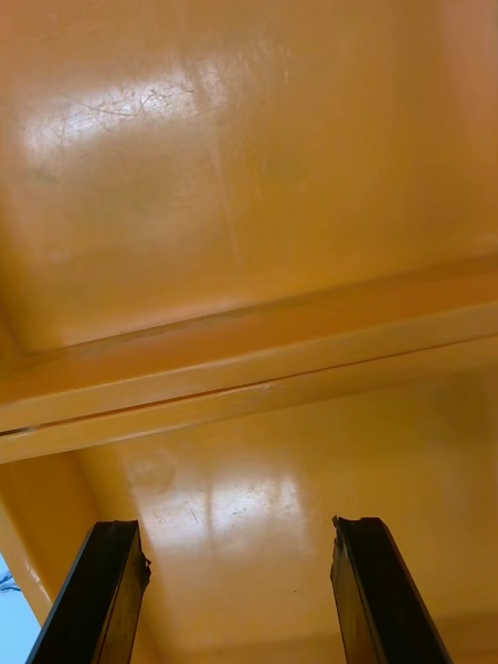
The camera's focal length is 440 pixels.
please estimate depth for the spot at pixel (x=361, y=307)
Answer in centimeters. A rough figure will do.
22 cm, roughly.

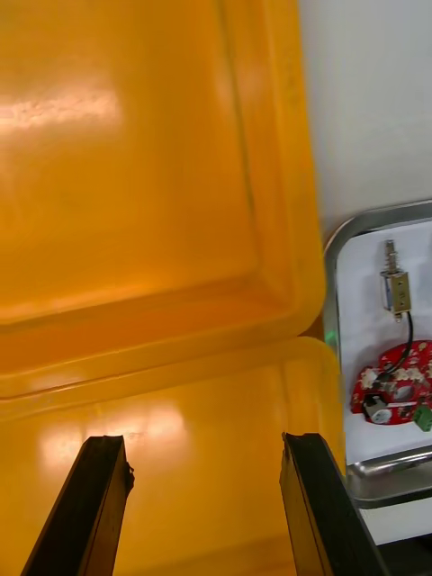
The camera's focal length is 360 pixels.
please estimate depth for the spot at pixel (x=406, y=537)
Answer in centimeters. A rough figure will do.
36 cm, roughly.

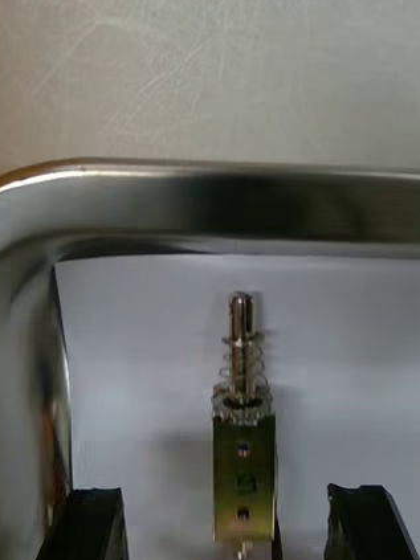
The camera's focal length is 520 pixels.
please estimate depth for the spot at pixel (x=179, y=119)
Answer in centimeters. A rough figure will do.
11 cm, roughly.

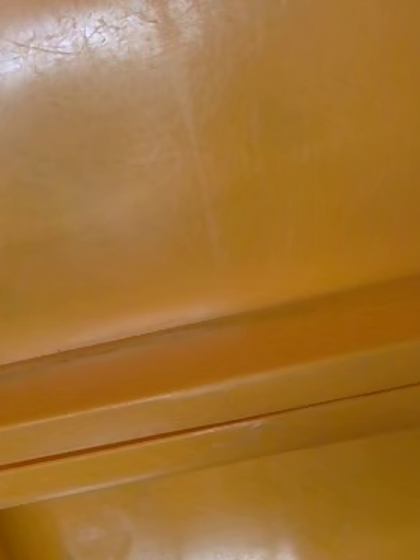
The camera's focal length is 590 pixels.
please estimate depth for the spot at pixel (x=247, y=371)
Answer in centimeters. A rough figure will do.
20 cm, roughly.

